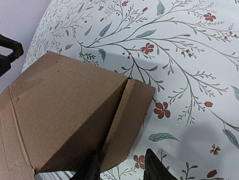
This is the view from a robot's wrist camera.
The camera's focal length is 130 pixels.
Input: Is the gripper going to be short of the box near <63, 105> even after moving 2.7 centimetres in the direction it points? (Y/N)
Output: N
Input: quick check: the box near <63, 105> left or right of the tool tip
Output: left
